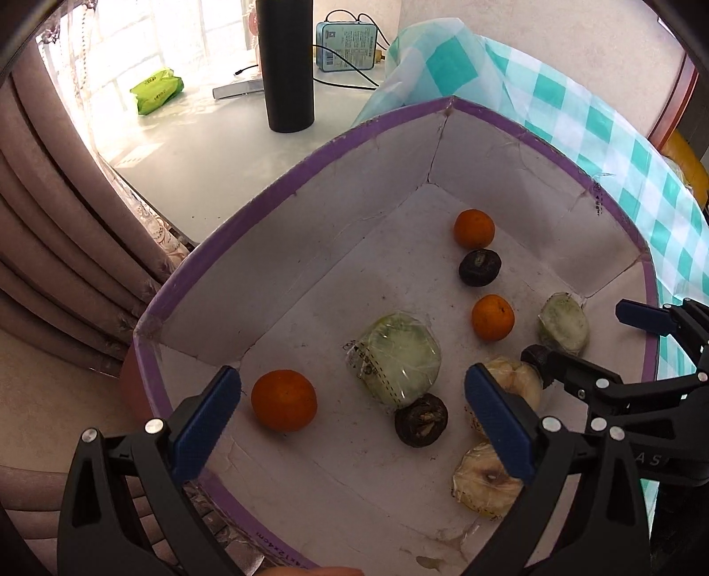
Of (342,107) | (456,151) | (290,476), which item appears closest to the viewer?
(290,476)

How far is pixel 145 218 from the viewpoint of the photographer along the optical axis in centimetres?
58.6

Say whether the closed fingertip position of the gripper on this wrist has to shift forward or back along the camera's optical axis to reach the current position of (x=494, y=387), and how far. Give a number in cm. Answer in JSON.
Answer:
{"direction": "back", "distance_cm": 4.6}

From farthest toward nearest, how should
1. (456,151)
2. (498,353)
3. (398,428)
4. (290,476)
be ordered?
(456,151) → (498,353) → (398,428) → (290,476)

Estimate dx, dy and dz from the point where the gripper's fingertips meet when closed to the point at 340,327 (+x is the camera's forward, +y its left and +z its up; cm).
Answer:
(8.9, 1.1, 0.6)

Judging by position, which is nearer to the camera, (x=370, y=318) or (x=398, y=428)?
(x=398, y=428)

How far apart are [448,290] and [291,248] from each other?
5.60 inches

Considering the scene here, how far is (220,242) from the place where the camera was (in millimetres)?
121

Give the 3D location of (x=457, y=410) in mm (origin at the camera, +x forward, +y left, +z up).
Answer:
(191, -81, -94)

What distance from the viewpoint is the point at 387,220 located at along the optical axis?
266mm

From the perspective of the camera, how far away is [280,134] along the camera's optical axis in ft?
1.02

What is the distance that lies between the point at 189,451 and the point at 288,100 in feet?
1.17

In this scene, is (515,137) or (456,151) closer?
(515,137)

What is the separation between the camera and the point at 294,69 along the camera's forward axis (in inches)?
9.25

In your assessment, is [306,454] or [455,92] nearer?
[306,454]

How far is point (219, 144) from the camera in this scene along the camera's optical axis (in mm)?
303

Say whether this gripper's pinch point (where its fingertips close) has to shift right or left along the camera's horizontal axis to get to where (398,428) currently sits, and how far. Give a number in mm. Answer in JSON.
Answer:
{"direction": "right", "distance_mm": 31}

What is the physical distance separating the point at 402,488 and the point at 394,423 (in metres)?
0.06

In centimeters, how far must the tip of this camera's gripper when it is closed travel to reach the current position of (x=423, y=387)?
7.0

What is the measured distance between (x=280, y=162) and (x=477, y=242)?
230 mm

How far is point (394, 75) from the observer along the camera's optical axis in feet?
0.56

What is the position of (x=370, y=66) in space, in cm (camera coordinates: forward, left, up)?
(46.1, -3.8, 50.7)

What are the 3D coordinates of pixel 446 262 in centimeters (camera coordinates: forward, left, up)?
(24.9, -8.7, 2.8)

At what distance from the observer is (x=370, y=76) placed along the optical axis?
0.44 m

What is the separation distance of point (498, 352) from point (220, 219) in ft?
0.95

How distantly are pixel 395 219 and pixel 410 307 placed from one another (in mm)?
94

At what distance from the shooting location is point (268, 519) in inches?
3.19
